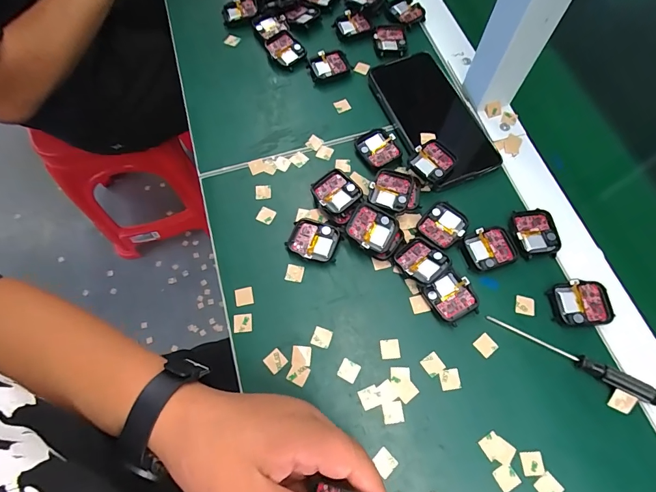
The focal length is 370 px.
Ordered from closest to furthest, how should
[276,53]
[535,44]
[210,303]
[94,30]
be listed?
[535,44], [276,53], [94,30], [210,303]

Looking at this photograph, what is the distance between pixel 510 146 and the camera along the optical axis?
15.06 inches

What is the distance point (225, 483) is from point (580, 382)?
0.899 feet

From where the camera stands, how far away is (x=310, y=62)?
1.394ft

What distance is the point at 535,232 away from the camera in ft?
1.11

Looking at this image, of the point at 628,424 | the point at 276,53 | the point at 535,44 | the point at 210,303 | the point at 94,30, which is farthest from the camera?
the point at 210,303

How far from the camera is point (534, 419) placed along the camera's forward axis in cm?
28.7

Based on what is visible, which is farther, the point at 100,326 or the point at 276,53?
the point at 276,53

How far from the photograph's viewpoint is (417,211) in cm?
35.4

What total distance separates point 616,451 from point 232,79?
51.6 centimetres

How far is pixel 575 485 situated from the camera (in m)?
0.27

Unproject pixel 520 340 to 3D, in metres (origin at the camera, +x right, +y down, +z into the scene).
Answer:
(0.161, 0.079, 0.310)

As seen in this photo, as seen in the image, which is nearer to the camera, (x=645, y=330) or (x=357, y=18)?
(x=645, y=330)

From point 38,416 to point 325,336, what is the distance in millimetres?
196

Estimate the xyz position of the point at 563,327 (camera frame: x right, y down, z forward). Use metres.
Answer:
(0.197, 0.068, 0.309)

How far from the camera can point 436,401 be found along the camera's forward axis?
29.4 cm

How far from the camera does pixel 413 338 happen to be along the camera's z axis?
1.025 feet

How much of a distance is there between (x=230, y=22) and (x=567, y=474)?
562 mm

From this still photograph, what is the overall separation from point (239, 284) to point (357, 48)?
1.017 ft

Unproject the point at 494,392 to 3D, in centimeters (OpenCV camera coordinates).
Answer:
(13.3, 11.7, 29.5)

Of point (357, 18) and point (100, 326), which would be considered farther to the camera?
point (357, 18)

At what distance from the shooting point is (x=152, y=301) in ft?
3.50
